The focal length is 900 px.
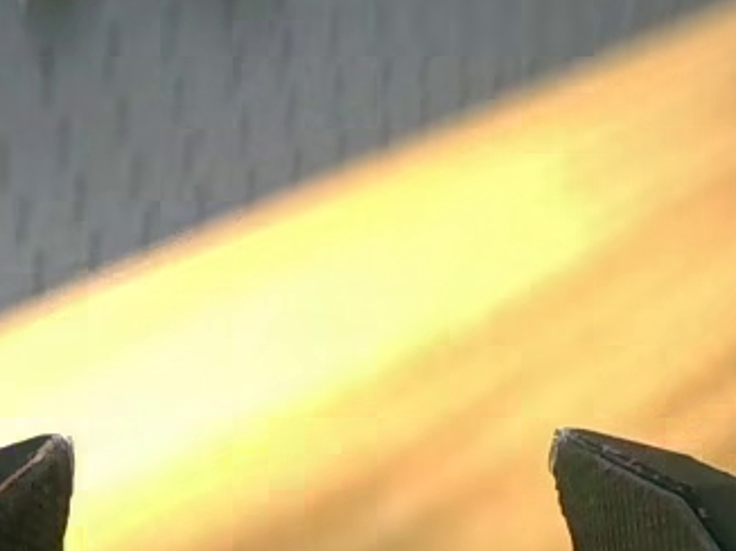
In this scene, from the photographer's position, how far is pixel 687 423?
284 mm

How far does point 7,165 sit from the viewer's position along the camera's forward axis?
33.1cm

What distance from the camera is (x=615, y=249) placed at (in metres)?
0.364

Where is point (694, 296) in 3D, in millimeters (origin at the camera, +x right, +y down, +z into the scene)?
(114, 9, 337)

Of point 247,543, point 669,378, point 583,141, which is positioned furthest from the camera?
point 583,141

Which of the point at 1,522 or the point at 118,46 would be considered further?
the point at 118,46

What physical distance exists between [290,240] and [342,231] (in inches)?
0.87

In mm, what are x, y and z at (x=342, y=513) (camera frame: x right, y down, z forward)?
(-7, 70, 257)

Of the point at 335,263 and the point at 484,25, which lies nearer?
the point at 335,263

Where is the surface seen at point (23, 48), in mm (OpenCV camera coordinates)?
(-123, -82, 315)

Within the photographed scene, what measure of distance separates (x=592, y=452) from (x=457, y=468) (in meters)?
0.174

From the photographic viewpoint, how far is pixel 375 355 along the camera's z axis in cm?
31.6

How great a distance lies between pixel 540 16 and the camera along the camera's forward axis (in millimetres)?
468

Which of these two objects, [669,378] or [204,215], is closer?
[669,378]

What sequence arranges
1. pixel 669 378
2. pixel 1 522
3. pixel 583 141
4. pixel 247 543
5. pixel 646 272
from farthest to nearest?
pixel 583 141 → pixel 646 272 → pixel 669 378 → pixel 247 543 → pixel 1 522

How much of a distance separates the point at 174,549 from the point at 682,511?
194mm

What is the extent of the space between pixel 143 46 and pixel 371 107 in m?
0.121

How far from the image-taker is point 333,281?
0.354m

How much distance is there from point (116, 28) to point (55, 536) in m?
0.278

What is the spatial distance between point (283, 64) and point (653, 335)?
18.6 centimetres

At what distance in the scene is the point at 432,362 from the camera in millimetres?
313

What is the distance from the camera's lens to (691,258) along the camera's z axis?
14.05 inches

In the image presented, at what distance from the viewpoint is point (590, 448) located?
10.2 centimetres
